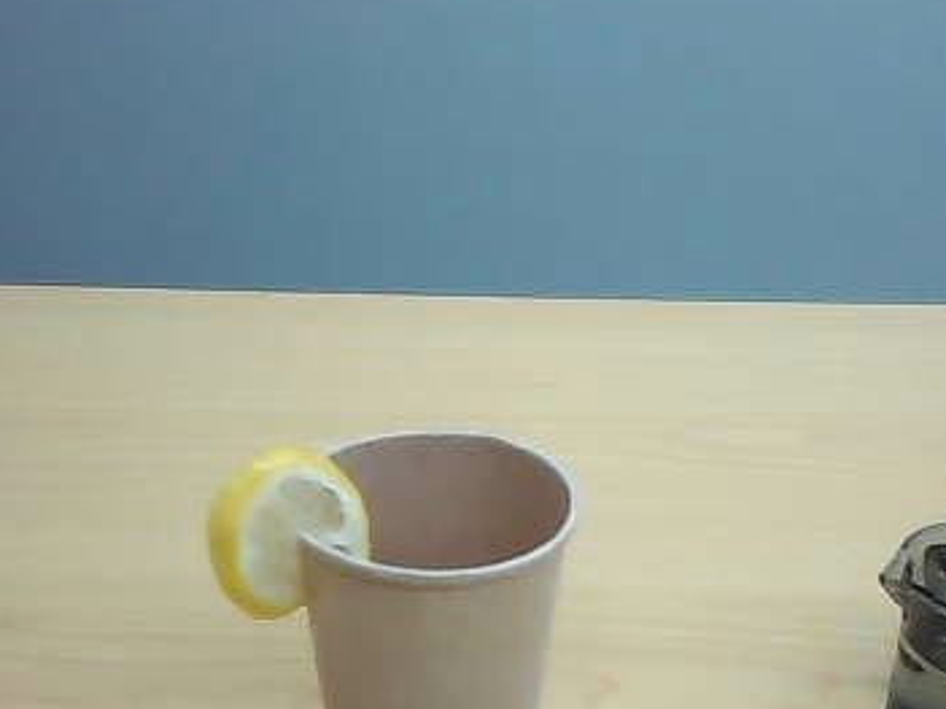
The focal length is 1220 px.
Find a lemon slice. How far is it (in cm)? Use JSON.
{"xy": [287, 497], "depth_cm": 28.5}
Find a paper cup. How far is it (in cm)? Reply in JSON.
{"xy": [432, 629], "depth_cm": 28.2}
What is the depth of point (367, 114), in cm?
67.9
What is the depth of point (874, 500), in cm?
50.9
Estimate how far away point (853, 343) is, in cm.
67.4
